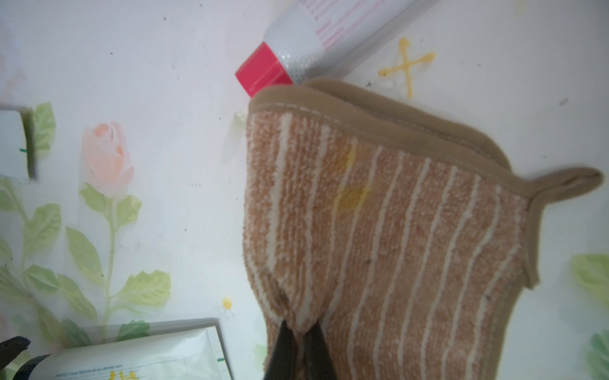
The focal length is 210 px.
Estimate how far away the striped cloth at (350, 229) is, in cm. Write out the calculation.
Real size ≈ 15.0 cm
Opposite edges: (243, 227), (538, 235)
Size in pixels = √((538 − 243)² + (235 − 227)²) = 295 px
Depth = focal length × real size / size in pixels = 210 × 15.0 / 295 = 10.7 cm
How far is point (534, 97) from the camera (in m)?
0.108
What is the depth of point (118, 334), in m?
0.179
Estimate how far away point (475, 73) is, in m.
0.110
